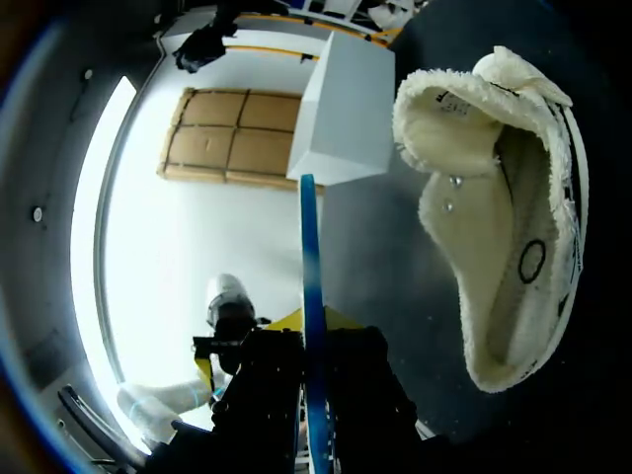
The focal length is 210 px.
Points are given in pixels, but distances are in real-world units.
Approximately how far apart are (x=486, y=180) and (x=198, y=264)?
5.380 ft

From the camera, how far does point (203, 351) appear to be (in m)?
0.229

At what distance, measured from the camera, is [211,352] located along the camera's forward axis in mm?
236

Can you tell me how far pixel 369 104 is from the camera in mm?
309

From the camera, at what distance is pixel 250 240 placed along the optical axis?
1.477 m

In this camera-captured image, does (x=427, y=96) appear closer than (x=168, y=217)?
Yes

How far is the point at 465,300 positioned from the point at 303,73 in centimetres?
206.6

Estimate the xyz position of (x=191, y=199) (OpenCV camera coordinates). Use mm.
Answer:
(-942, -260, 1362)

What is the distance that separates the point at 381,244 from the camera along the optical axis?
335 mm

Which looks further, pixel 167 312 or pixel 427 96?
pixel 167 312

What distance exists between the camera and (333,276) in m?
0.540

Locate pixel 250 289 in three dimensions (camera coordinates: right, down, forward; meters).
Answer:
(-0.494, 0.416, 1.483)

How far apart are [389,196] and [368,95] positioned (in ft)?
0.617

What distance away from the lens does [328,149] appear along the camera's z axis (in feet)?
1.008

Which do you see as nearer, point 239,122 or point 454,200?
point 454,200

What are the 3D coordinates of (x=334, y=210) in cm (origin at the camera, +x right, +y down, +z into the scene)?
(5.2, -6.8, 59.7)

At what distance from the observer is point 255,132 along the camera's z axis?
4.416 feet

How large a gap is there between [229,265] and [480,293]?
5.071ft

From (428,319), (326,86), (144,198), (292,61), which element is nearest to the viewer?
(428,319)

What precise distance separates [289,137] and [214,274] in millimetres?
1143

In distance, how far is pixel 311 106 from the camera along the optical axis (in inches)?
21.80

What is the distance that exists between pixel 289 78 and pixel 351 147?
172.0 centimetres

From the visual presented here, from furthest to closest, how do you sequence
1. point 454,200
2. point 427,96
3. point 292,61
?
1. point 292,61
2. point 454,200
3. point 427,96
